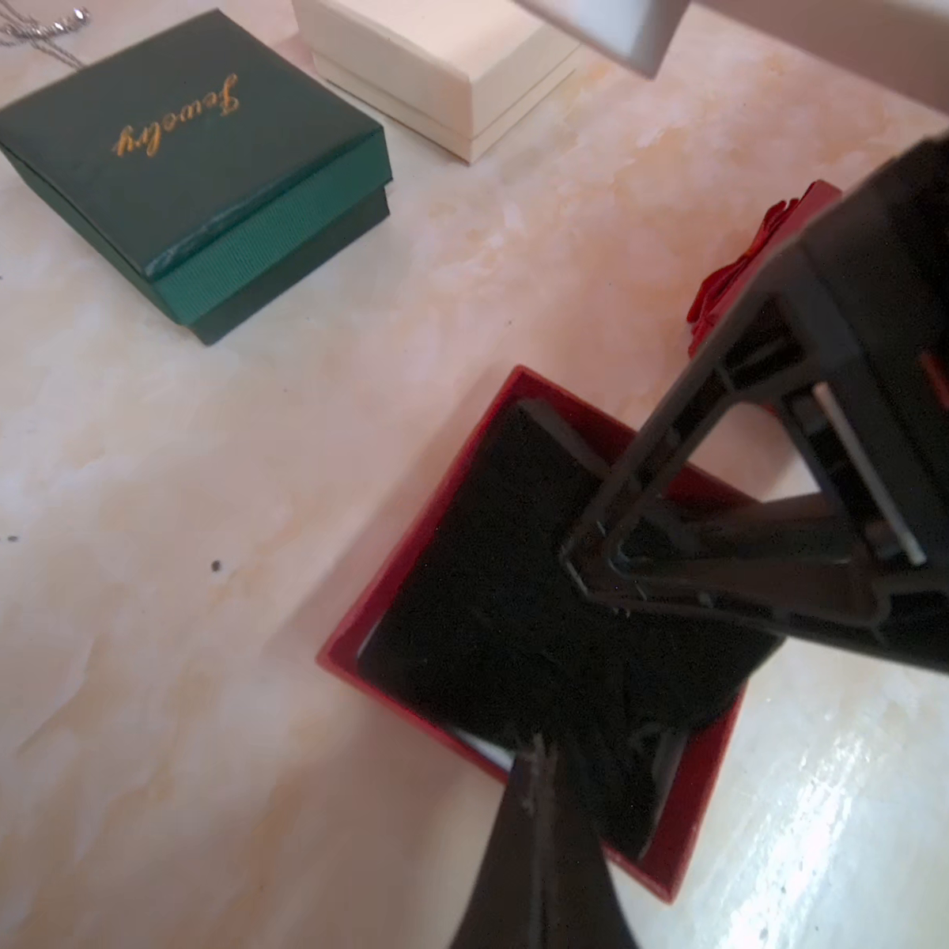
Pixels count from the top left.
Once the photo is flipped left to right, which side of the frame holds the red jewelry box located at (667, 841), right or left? left
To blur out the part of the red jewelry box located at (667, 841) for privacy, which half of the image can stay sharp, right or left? left
